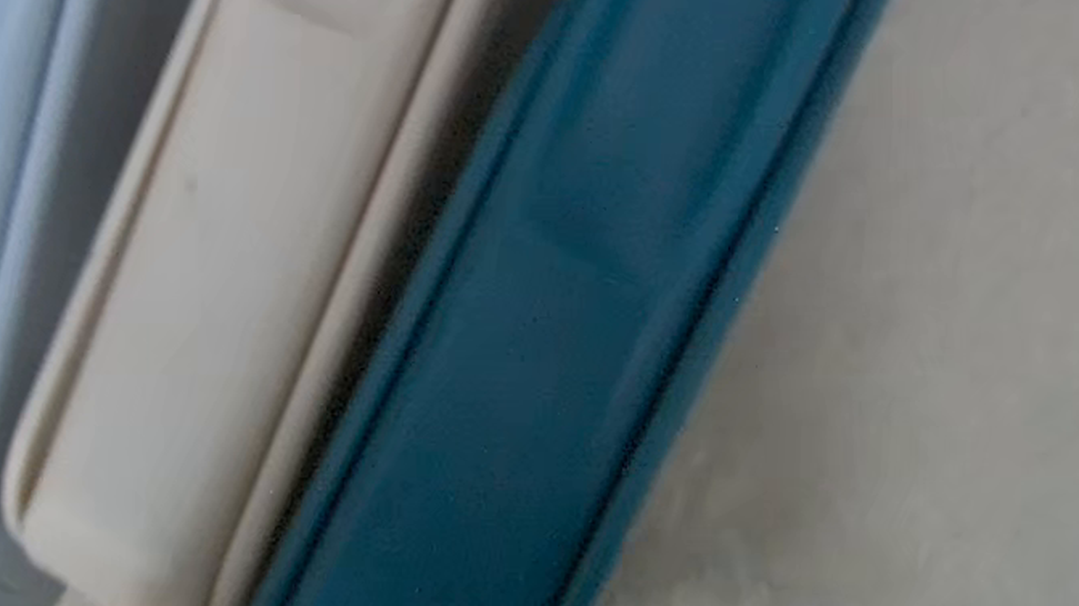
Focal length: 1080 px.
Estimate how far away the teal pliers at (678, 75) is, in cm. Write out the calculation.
Physical size ≈ 2.5 cm
Edge pixels: (553, 15), (818, 142)
Size in pixels = √((818 - 553)² + (142 - 15)²) = 294 px
Distance = focal length × physical size / size in pixels = 1080 × 2.5 / 294 = 9.2 cm
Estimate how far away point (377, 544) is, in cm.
9.5
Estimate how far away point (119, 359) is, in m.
0.103
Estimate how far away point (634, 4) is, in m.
0.093
